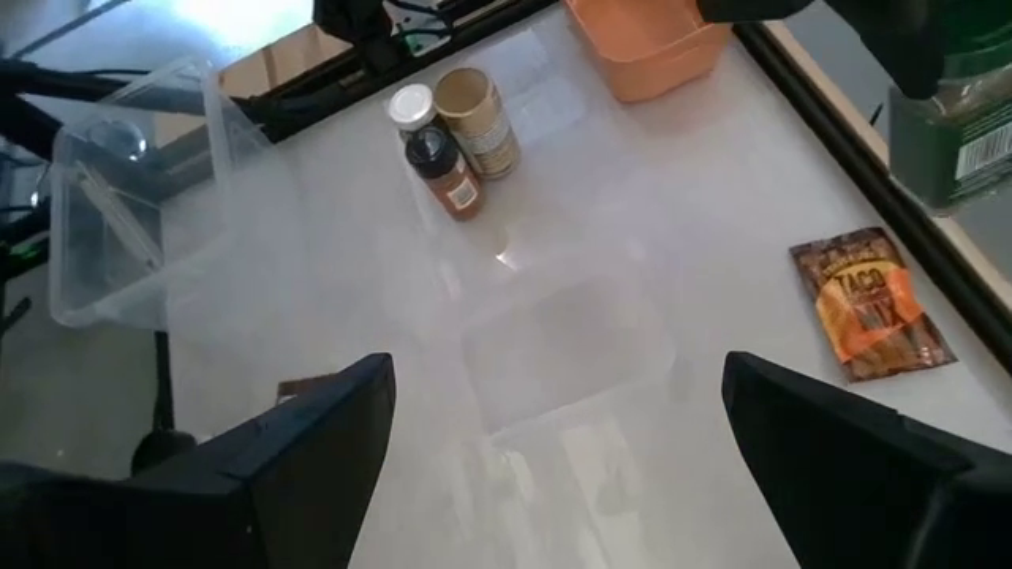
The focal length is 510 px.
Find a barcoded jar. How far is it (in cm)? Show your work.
Position in the image: (434, 155)
Opposite edges: (427, 186), (463, 158)
Span in pixels = √((463 − 427)² + (186 − 158)²) = 46 px
True span ≈ 4.3 cm
Distance from the camera = focal length × true span ÷ span in pixels = 510 × 4.3 ÷ 46 = 47.7 cm
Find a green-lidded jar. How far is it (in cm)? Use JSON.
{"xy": [951, 128], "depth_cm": 23.1}
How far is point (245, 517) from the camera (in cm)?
5.8
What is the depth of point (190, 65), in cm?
53.1
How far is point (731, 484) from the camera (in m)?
0.406
